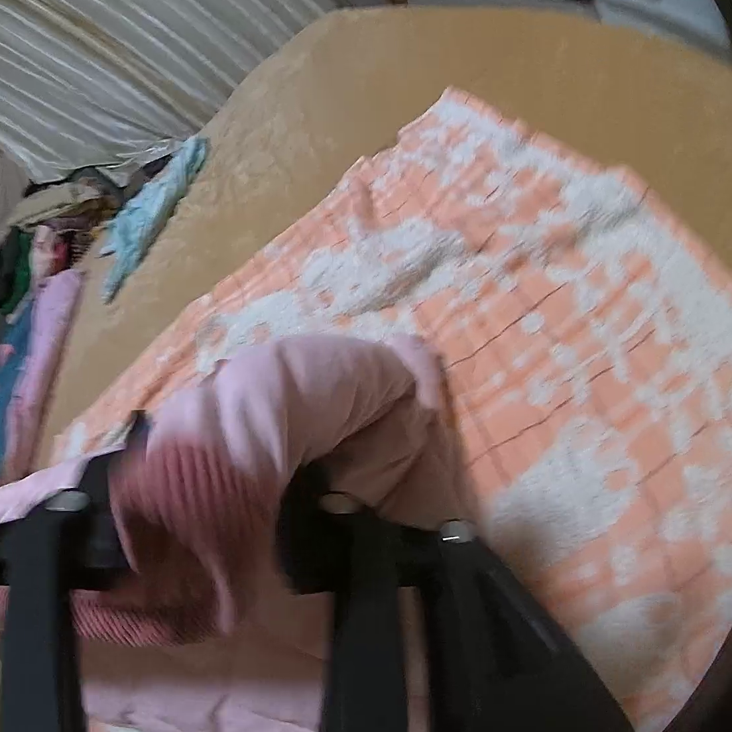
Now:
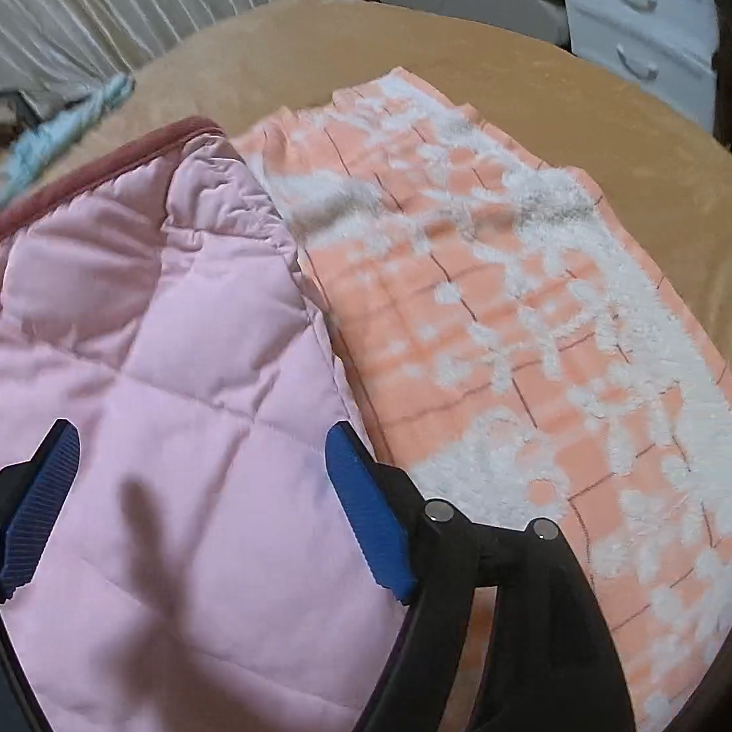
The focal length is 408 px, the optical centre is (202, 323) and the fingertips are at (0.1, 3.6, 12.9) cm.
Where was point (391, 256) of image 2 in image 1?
[481, 297]
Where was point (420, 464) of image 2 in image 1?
[524, 473]
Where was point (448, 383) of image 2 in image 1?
[540, 402]
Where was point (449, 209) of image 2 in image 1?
[522, 241]
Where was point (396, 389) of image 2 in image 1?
[500, 414]
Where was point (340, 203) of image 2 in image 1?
[432, 258]
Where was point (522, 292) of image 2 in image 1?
[592, 305]
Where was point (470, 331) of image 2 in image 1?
[553, 353]
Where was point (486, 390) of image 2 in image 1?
[569, 403]
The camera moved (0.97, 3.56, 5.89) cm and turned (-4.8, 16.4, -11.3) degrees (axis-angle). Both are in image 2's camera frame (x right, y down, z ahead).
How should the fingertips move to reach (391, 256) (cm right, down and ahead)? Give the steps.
Same point in image 1: (481, 297)
Lens distortion: too large to triangulate
Estimated depth ≈ 24.8 cm
Right of the camera ≈ 12.6 cm
Down from the camera ≈ -4.4 cm
Offset = (right, down, depth) - fingertips = (12.6, -4.4, 24.8) - (0.1, 3.6, 12.9) = (12.5, -8.0, 11.9) cm
Would the fingertips close on that exact spot? no
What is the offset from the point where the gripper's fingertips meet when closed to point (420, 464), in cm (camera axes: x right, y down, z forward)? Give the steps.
Same point in image 1: (524, 473)
Lens distortion: too large to triangulate
Estimated depth ≈ 16.8 cm
Right of the camera ≈ 10.5 cm
Down from the camera ≈ 6.8 cm
Offset = (right, down, depth) - fingertips = (10.5, 6.8, 16.8) - (0.1, 3.6, 12.9) = (10.4, 3.2, 3.9) cm
Would the fingertips close on that exact spot? no
